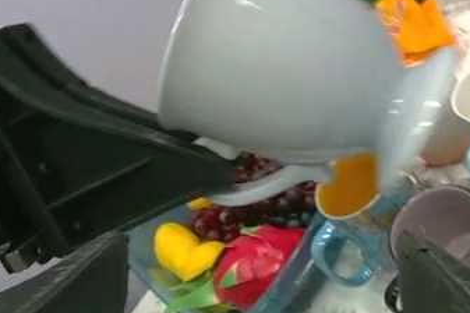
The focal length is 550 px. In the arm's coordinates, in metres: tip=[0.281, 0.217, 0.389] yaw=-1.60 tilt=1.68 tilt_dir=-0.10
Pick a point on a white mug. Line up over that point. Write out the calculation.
White mug: pixel (285, 70)
Where the gripper would land: below the picture
Offset right in the picture ≈ 0.013 m
Offset up in the picture ≈ 0.067 m
Picture right, in the arm's axes = (cos(yaw), sin(yaw)) = (cos(-1.60), sin(-1.60)) = (-0.029, -1.000)
Picture up, in the arm's axes = (-sin(yaw), cos(yaw)) = (1.000, -0.029)
Move = offset right × picture right + offset up × picture up = 0.013 × (-0.029, -1.000) + 0.067 × (1.000, -0.029) = (0.067, -0.015) m
New position = tip + move = (0.281, 0.217) + (0.067, -0.015) = (0.348, 0.202) m
Length of the move = √(0.067² + (-0.015)²) = 0.069 m
Lined up before moving (within 0.02 m)? 0.069 ≥ 0.02, so no
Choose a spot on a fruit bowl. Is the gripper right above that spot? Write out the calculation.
Fruit bowl: pixel (297, 284)
Where the gripper would land: below the picture
Offset right in the picture ≈ -0.190 m
Offset up in the picture ≈ 0.243 m
Picture right, in the arm's axes = (cos(yaw), sin(yaw)) = (cos(-1.60), sin(-1.60)) = (-0.029, -1.000)
Picture up, in the arm's axes = (-sin(yaw), cos(yaw)) = (1.000, -0.029)
Move = offset right × picture right + offset up × picture up = -0.190 × (-0.029, -1.000) + 0.243 × (1.000, -0.029) = (0.249, 0.183) m
New position = tip + move = (0.281, 0.217) + (0.249, 0.183) = (0.530, 0.400) m
Length of the move = √(0.249² + 0.183²) = 0.309 m
Lined up (within 0.02 m)? 0.309 ≥ 0.02, so no
